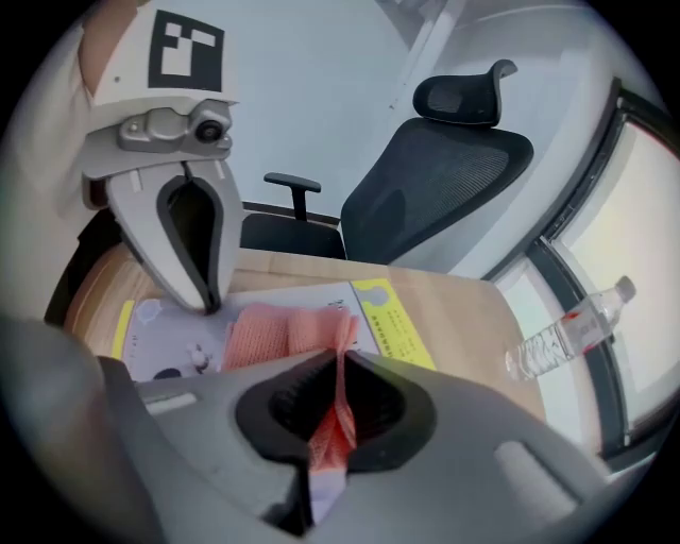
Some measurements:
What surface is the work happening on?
A light wood tabletop with a printed sheet or mat on it.
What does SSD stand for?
Solid-state drive
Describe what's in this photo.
A gripper holds a piece of pink fabric over a table, with a second gripper to the left, a plastic bottle on the right and an office chair behind.
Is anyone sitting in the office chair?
No, the chair is empty.
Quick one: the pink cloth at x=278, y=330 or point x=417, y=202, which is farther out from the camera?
Point x=417, y=202.
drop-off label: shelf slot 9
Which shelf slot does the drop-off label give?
It gives shelf slot 9.
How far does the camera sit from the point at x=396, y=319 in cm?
14.8 centimetres.
